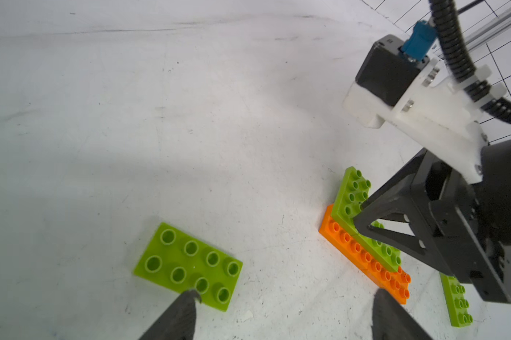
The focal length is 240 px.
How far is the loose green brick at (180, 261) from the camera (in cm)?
15.4
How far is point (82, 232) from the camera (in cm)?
13.9
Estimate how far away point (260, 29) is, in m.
0.29
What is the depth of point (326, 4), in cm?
40.8
